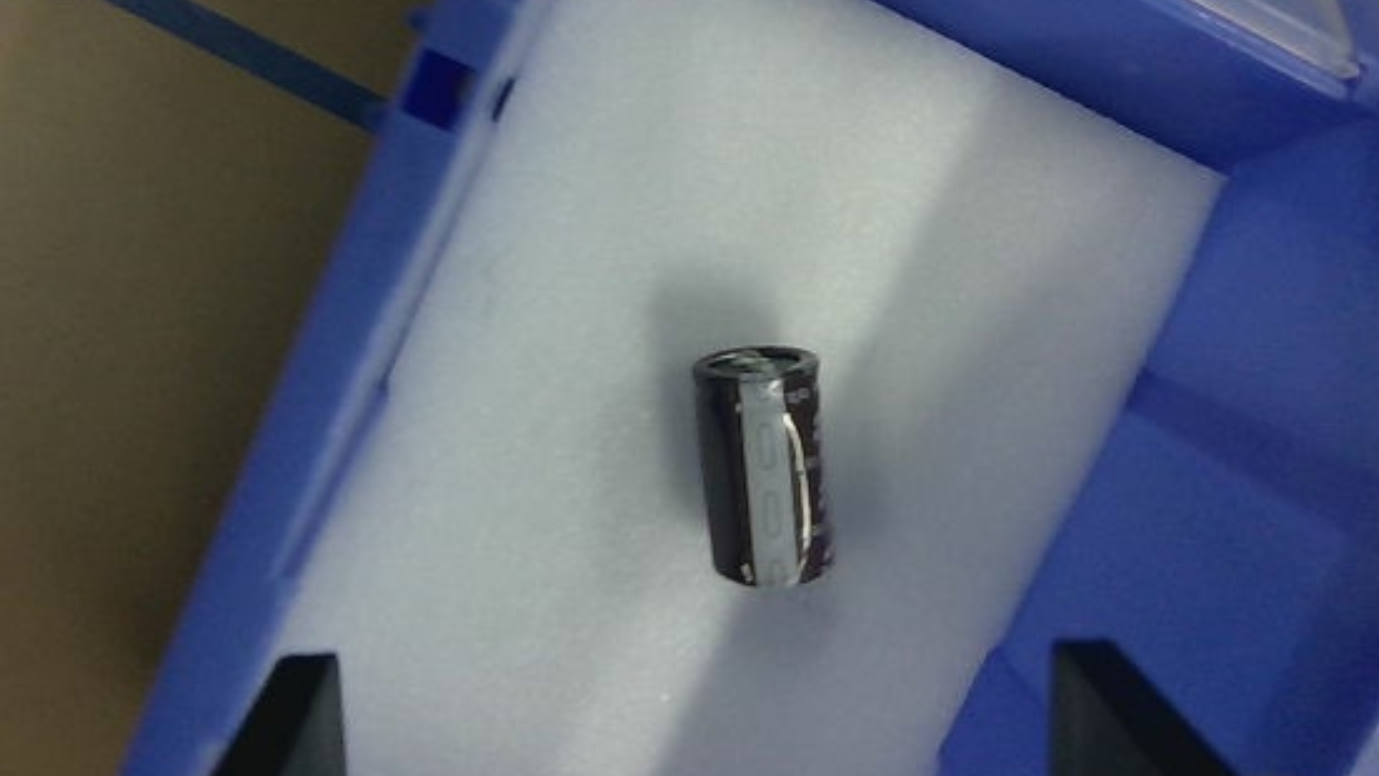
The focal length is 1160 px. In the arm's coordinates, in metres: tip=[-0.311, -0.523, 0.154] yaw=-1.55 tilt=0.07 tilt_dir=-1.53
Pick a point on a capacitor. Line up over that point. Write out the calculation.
Capacitor: pixel (754, 391)
Where the gripper would land: (613, 418)
Error right in the picture ≈ 0.032 m
Error up in the picture ≈ 0.012 m
Picture right, in the arm's axes = (cos(yaw), sin(yaw)) = (cos(-1.55), sin(-1.55)) = (0.021, -1.000)
Picture up, in the arm's axes = (-sin(yaw), cos(yaw)) = (1.000, 0.021)
Move = error right × picture right + error up × picture up = 0.032 × (0.021, -1.000) + 0.012 × (1.000, 0.021) = (0.013, -0.032) m
Target = tip + move = (-0.311, -0.523) + (0.013, -0.032) = (-0.298, -0.555) m
Distance to move = √(0.013² + (-0.032)²) = 0.035 m
Already lined up (within 0.02 m)? 0.035 ≥ 0.02, so no
